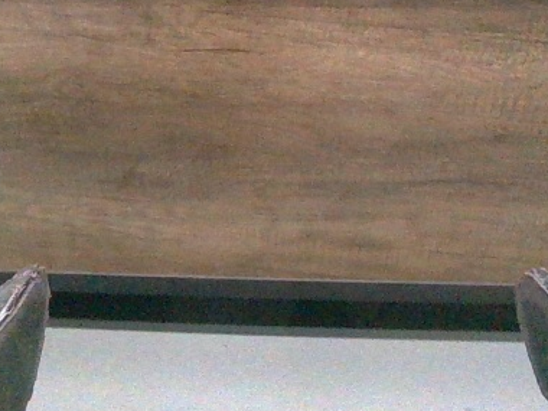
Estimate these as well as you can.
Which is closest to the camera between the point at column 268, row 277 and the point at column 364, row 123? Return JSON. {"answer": "point at column 364, row 123"}
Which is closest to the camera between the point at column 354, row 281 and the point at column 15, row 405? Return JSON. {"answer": "point at column 15, row 405"}
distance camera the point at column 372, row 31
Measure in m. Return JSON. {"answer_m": 0.501}
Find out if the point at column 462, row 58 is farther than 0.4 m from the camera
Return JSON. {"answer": true}
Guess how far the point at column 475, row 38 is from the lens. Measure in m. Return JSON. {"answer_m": 0.509}
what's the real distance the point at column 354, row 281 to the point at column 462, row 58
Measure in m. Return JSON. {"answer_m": 0.289}
